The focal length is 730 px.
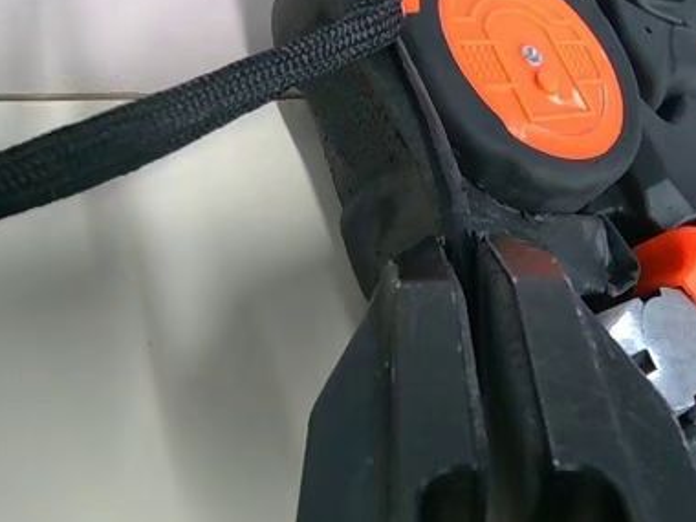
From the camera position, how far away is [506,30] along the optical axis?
0.13m

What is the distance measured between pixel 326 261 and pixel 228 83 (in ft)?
0.14

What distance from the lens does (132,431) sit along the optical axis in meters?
0.10

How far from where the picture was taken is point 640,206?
150 millimetres

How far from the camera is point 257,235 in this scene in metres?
0.12

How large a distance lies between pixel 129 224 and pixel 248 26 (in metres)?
0.05

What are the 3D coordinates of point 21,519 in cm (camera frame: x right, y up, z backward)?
(-3.9, -3.1, -9.1)

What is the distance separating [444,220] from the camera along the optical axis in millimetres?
103

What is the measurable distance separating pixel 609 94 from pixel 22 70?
0.11 metres

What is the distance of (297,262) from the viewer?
0.416 feet

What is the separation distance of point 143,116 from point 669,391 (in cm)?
9.5

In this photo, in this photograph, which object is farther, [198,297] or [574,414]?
[198,297]

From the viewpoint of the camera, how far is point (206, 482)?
103mm

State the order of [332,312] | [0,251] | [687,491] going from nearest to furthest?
[687,491] < [0,251] < [332,312]

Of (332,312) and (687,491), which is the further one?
(332,312)

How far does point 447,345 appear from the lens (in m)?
0.07

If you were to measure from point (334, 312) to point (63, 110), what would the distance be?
0.06m

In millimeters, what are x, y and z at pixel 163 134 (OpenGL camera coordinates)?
(-24, 16, -95)

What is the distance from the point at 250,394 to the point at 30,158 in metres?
0.05

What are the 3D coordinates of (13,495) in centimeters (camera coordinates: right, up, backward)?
(-4.0, -2.8, -9.2)

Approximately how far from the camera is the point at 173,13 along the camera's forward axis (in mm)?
135

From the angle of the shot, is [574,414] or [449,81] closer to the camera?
[574,414]

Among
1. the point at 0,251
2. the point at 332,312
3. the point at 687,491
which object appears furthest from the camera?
the point at 332,312
